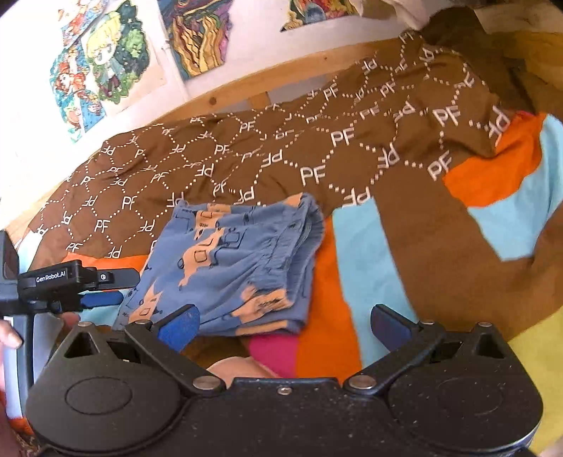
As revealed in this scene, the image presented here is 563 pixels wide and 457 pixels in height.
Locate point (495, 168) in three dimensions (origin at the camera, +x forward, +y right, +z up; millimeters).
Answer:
(180, 196, 59)

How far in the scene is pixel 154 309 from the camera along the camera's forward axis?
0.22 m

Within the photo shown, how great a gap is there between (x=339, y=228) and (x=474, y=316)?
0.502ft

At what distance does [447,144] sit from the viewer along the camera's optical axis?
0.740 feet

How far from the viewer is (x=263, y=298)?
175 millimetres

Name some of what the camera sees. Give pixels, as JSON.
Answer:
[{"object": "white wall", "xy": [31, 87]}]

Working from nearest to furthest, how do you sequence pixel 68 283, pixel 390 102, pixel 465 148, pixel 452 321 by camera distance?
1. pixel 452 321
2. pixel 68 283
3. pixel 465 148
4. pixel 390 102

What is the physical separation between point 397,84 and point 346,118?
106 mm

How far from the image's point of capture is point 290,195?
0.32 meters

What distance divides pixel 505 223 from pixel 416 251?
79 mm

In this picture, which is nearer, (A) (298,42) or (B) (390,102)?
(B) (390,102)

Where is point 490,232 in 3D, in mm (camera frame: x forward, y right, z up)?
(150, 154, -1)

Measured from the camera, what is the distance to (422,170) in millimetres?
253

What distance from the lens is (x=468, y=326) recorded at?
0.365 ft

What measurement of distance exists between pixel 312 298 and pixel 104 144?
627 millimetres

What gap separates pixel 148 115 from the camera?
67.7cm

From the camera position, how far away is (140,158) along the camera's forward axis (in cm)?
50.5

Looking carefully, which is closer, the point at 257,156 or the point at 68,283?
the point at 68,283
